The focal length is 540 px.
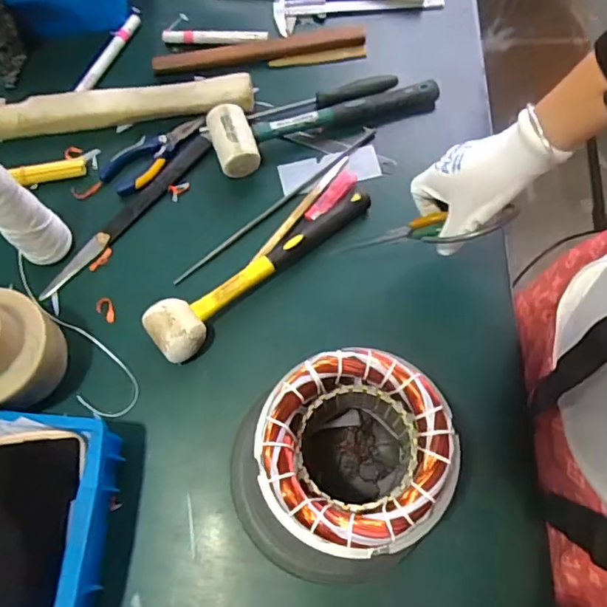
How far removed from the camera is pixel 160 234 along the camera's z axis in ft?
2.086

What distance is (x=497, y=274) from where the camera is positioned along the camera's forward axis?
59.2cm

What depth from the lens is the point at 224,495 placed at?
1.760 feet

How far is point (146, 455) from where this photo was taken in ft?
1.796

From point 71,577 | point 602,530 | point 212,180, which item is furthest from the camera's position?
point 212,180

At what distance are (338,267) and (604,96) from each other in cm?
30.2

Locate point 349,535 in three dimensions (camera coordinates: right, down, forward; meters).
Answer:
(0.030, 0.152, 0.353)

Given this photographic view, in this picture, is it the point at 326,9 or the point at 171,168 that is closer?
the point at 171,168

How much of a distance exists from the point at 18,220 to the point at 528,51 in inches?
41.56

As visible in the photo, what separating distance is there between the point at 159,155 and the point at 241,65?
0.567ft

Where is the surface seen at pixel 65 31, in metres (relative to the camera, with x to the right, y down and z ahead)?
(-0.322, -0.368, 0.725)

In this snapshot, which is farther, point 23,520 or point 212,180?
point 212,180

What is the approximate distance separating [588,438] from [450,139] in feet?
1.540

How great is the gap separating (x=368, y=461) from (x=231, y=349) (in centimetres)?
18.4

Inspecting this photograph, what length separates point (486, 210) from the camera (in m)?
0.462

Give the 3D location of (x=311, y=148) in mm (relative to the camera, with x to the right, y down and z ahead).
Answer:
(11, -193, 666)

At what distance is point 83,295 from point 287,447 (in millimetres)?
345

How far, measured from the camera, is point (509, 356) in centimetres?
58.6

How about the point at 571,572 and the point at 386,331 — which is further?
the point at 386,331

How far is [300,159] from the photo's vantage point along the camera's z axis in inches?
25.89

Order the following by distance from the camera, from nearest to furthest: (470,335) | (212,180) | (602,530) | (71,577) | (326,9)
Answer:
(602,530), (71,577), (470,335), (212,180), (326,9)

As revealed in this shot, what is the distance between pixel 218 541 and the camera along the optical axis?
20.42 inches

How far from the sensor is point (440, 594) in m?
0.496
